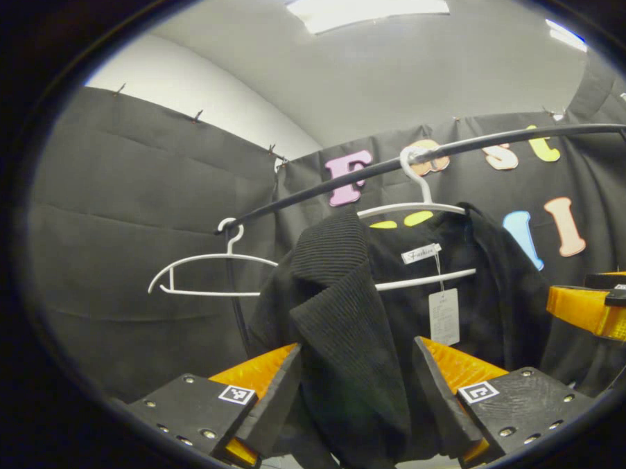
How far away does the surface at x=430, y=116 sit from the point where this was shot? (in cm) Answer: 213.8 cm
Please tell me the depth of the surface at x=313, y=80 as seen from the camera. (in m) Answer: 1.803 m
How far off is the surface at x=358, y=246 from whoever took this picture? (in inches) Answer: 7.7 in
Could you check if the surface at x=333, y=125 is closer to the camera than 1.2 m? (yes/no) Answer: no
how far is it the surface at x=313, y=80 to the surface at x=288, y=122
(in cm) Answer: 66.1 cm
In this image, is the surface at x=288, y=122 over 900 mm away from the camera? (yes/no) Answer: yes
